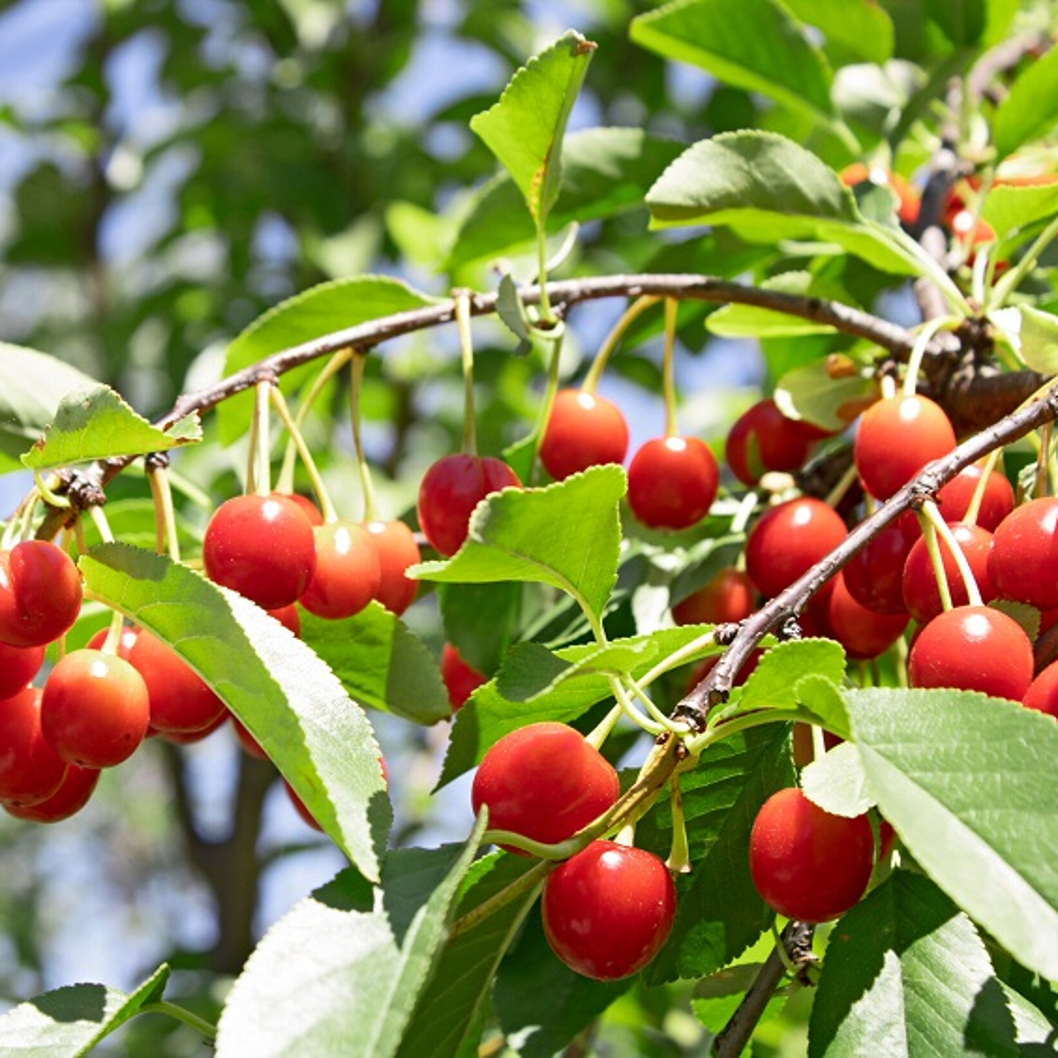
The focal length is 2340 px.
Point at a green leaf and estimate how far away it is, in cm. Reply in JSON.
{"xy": [261, 687], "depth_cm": 27.9}
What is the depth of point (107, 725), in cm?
30.3
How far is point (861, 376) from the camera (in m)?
0.360
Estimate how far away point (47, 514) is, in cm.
31.8
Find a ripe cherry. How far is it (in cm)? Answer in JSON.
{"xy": [544, 783], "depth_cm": 28.2}
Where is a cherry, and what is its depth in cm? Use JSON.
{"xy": [608, 910], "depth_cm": 27.8}
